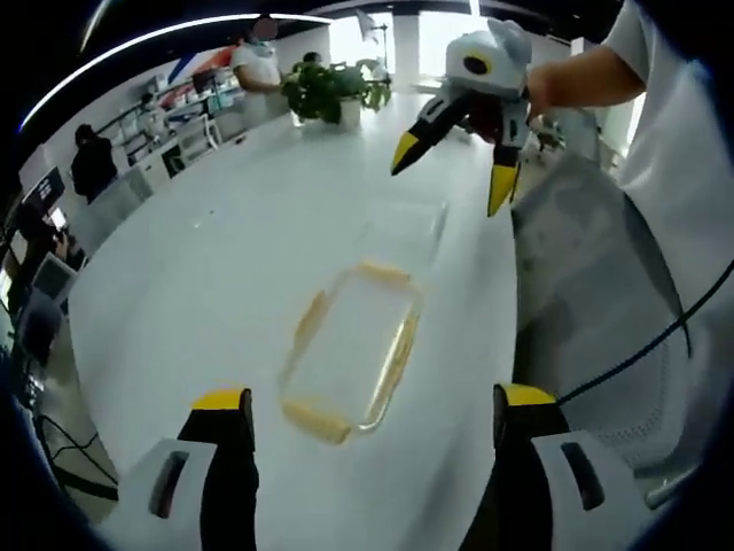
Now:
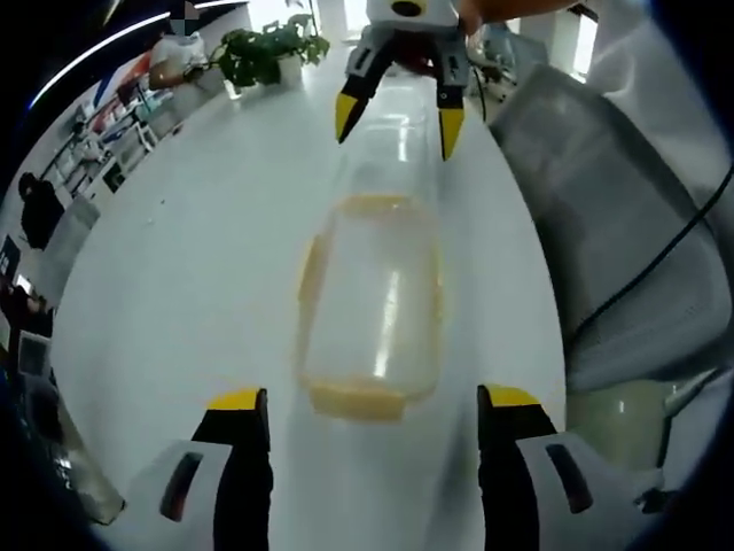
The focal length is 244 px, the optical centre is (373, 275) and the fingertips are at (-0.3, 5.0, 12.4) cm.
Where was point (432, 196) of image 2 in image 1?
[431, 279]
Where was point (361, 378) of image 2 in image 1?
[324, 407]
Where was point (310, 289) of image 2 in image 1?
[306, 330]
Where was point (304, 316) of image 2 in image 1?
[296, 349]
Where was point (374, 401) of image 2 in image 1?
[328, 426]
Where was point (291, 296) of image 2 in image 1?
[291, 330]
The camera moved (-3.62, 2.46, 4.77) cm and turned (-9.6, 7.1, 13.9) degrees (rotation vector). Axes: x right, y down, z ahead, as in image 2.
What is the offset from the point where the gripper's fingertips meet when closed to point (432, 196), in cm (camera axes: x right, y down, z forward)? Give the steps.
In image 1: (431, 279)
Lens distortion: too large to triangulate
Estimated depth ≈ 25.0 cm
Right of the camera ≈ 6.5 cm
Down from the camera ≈ -8.6 cm
Offset = (right, down, depth) − fingertips = (6.5, -8.6, 25.0) − (-0.3, 5.0, 12.4) = (6.8, -13.6, 12.6) cm
Would the fingertips close on that exact spot? no
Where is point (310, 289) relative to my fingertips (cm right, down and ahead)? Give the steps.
In image 1: (306, 330)
Lens distortion: small
With the camera's turn undone = (306, 330) rotated by (9.6, -7.1, -13.9) degrees = (286, 308)
Shift in x = 286 − 310 = -24 px
Pixels from centre = 286 − 373 = -87 px
Depth = (focal length × move right − pixels from centre × move ahead) ÷ shift = (244 × (-3.62) − (-87) × 4.77) ÷ (-24) = (-883.28 − (-414.99)) ÷ (-24) = -468.29 ÷ (-24) = 19.5 cm
Right of the camera ≈ -5.2 cm
Down from the camera ≈ 1.1 cm
Offset = (right, down, depth) − fingertips = (-5.2, 1.1, 19.5) − (-0.3, 5.0, 12.4) = (-4.9, -3.9, 7.1) cm
Would the fingertips close on that exact spot? no
